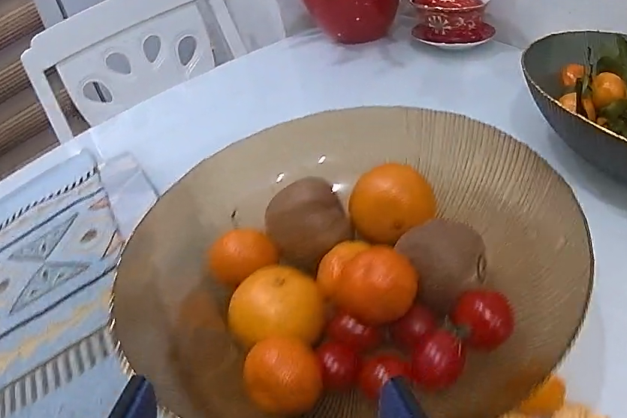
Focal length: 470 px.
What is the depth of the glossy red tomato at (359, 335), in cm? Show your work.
Real size ~ 3.1 cm
Edges: (329, 321), (378, 344)
Size in the image = sqrt((378 - 329)**2 + (344 - 321)**2) = 54 px
Depth = focal length * real size / size in the image = 470 * 3.1 / 54 = 27.0 cm
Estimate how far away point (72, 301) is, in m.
0.35
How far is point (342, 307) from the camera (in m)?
0.26
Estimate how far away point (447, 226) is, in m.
0.25
